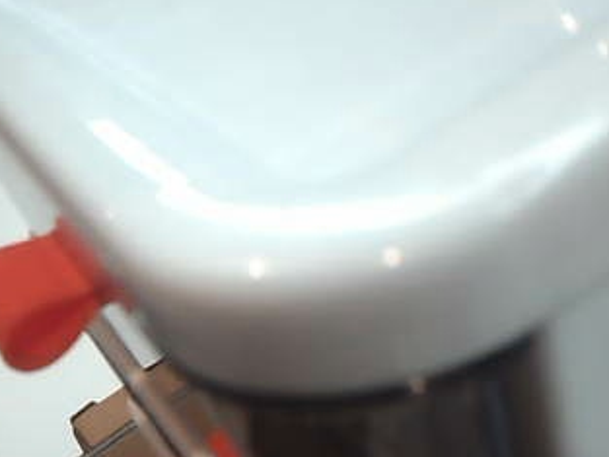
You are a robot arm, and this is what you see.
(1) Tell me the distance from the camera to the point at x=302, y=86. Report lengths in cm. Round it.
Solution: Around 7 centimetres
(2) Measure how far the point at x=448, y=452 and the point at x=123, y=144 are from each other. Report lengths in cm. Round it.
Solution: Around 3 centimetres
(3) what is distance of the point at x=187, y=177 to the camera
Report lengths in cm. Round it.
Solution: Around 7 centimetres
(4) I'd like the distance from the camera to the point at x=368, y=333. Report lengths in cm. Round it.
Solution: Around 5 centimetres
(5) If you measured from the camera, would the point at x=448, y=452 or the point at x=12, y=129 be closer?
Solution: The point at x=448, y=452
